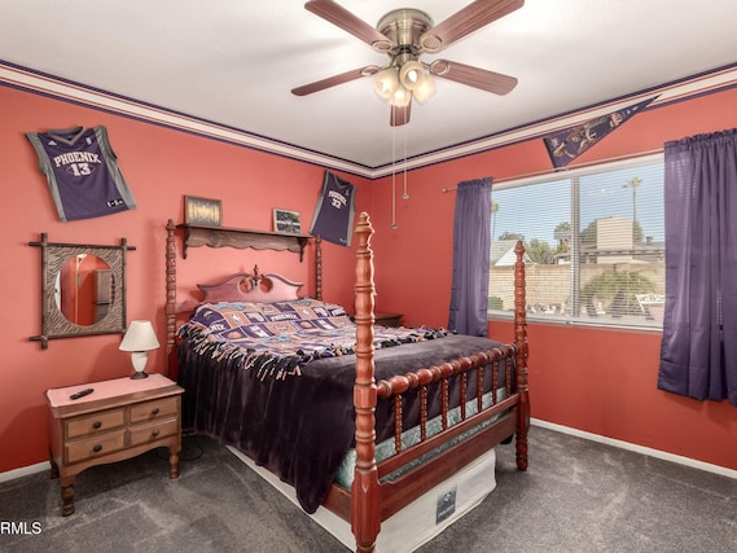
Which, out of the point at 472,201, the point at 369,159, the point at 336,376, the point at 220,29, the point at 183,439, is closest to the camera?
the point at 336,376

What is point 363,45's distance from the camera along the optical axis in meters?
2.35

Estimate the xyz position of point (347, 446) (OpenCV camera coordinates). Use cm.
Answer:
(-9, 72, 169)

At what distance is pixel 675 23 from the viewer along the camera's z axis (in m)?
2.19

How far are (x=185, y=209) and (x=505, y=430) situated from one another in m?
2.99

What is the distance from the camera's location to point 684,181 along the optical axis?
2780 millimetres

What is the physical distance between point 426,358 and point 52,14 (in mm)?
2715

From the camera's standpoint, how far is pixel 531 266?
3.70 m

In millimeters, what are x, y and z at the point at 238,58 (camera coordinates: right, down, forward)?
(-823, -1381, 2520)

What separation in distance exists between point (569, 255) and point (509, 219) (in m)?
0.66

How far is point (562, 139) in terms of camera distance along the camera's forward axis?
343cm

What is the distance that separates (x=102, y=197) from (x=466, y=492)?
3.16m

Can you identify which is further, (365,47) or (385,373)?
(365,47)

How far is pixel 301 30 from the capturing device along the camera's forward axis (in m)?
2.22

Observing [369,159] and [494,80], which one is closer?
[494,80]

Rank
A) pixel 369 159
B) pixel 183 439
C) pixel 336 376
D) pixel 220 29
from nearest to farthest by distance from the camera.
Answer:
pixel 336 376, pixel 220 29, pixel 183 439, pixel 369 159

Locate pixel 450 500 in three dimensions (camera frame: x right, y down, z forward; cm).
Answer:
(43, 117, 209)

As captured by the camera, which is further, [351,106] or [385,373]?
[351,106]

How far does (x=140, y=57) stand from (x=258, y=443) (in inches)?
97.6

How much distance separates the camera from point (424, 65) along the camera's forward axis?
6.61ft

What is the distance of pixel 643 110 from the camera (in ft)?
9.88

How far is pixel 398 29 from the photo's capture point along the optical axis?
6.67 ft

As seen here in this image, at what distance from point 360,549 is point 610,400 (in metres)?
2.50
